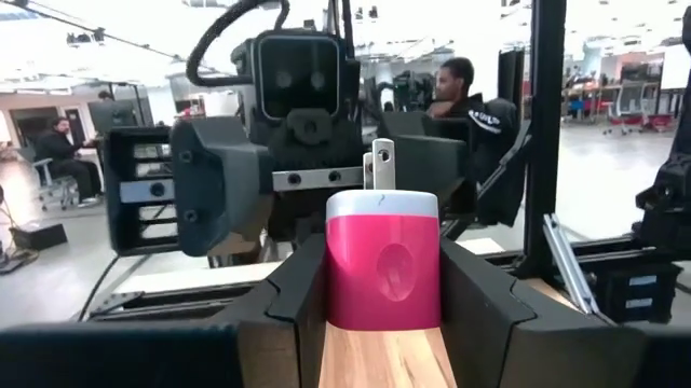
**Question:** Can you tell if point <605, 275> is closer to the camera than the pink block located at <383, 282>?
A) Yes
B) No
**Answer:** B) No

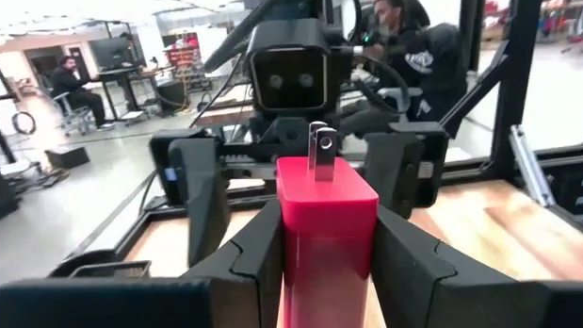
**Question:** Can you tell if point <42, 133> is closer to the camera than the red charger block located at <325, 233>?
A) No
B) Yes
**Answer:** A) No

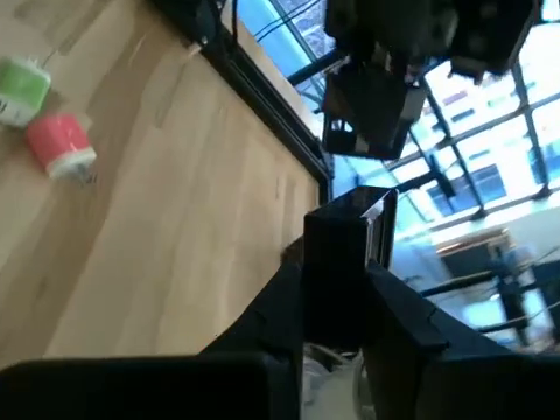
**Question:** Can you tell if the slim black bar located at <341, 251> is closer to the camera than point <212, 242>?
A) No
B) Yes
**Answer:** B) Yes

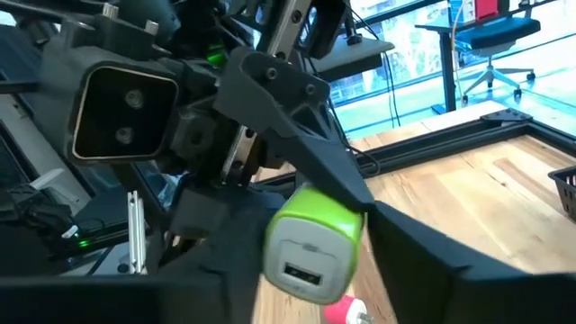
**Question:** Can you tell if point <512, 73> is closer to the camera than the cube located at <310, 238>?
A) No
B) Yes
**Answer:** A) No

